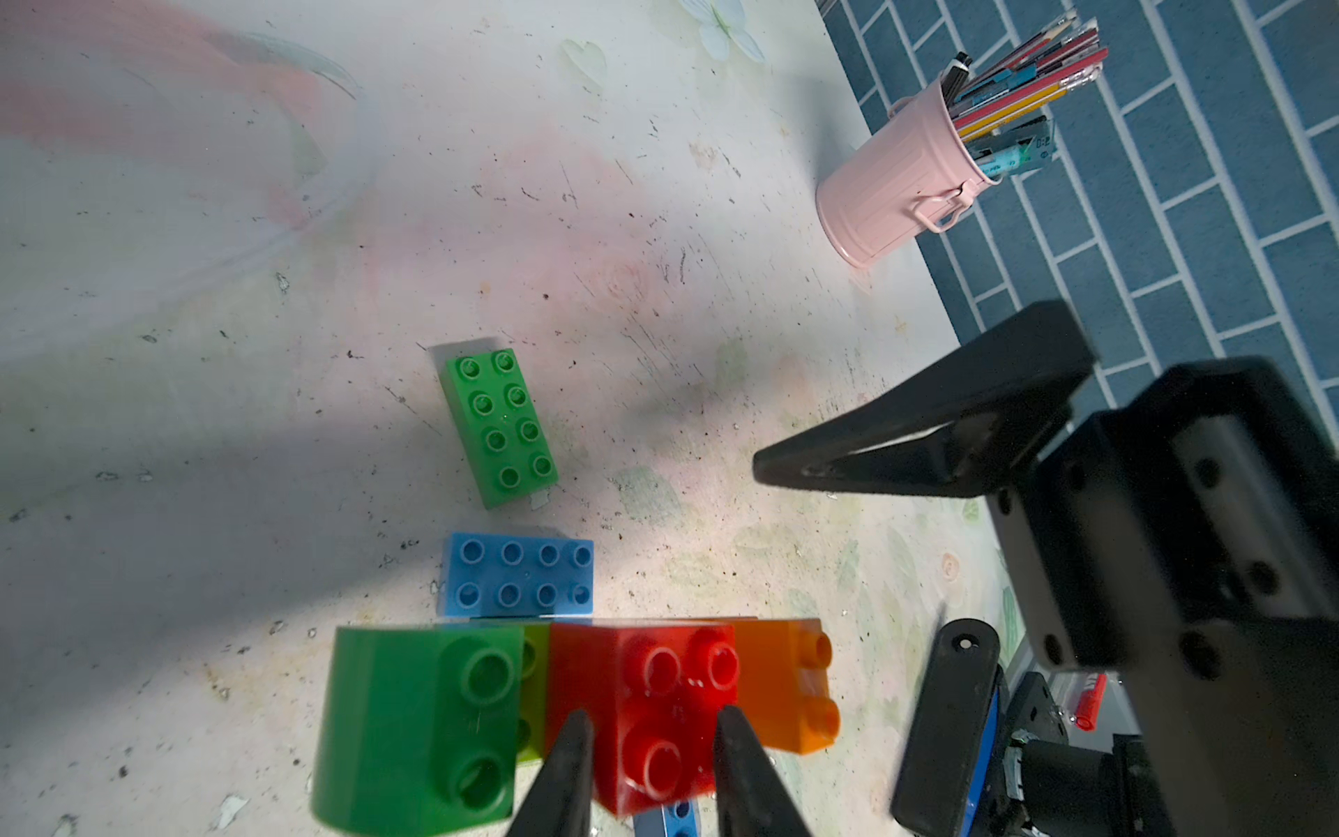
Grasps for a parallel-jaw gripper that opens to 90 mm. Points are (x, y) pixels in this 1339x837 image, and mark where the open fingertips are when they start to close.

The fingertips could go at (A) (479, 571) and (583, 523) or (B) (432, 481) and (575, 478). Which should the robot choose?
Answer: B

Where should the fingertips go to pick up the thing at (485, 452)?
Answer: [[438, 448], [547, 418]]

